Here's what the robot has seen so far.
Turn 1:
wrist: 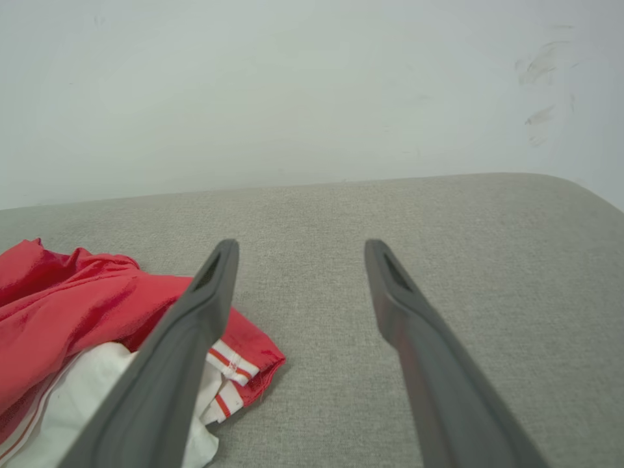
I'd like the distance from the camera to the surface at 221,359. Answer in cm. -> approx. 19.3 cm
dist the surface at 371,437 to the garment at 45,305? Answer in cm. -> approx. 25.3 cm
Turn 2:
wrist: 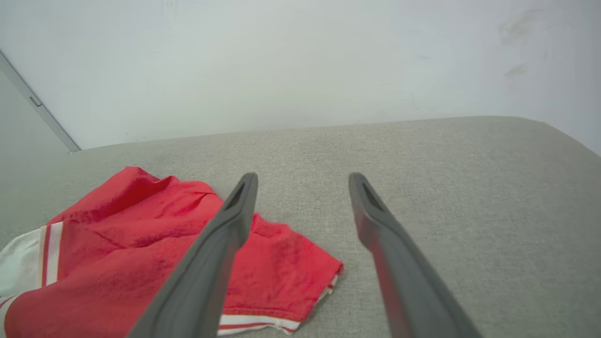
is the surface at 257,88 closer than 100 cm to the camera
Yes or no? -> yes
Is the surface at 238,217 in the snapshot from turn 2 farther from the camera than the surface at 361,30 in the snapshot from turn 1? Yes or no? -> no
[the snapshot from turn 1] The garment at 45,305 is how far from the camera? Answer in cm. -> approx. 23.0 cm
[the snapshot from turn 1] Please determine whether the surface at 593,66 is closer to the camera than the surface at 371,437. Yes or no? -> no
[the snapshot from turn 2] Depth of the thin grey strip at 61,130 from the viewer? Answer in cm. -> approx. 80.2 cm
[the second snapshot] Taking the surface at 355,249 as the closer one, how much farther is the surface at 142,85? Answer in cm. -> approx. 42.4 cm
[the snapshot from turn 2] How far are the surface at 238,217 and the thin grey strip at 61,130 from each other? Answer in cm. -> approx. 112.6 cm
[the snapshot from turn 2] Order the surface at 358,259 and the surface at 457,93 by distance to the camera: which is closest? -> the surface at 358,259
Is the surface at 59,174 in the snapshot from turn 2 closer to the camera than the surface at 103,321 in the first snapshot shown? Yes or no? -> no
